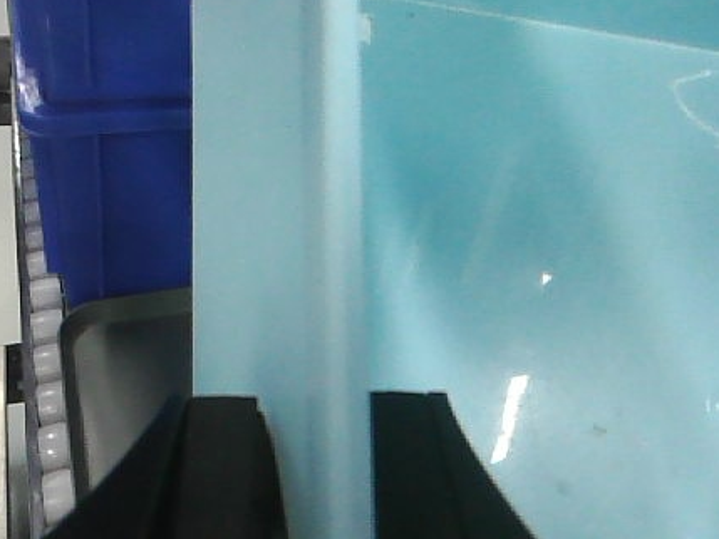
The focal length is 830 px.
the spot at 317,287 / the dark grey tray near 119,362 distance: 48.7 cm
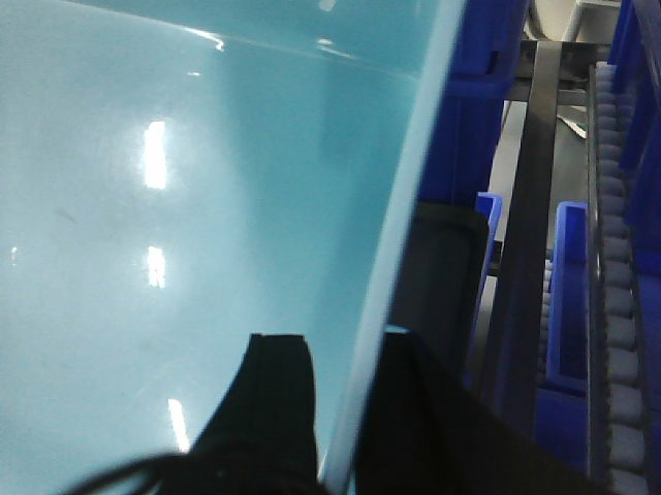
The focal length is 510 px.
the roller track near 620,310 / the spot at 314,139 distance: 38.4 cm
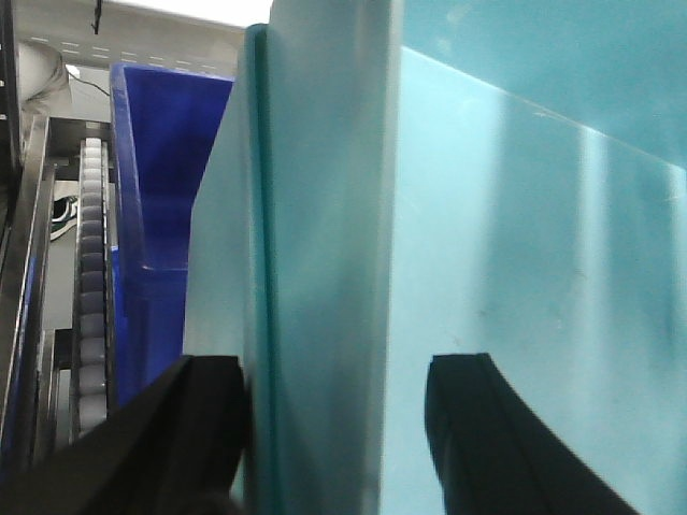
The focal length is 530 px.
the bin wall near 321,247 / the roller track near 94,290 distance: 53.0 cm
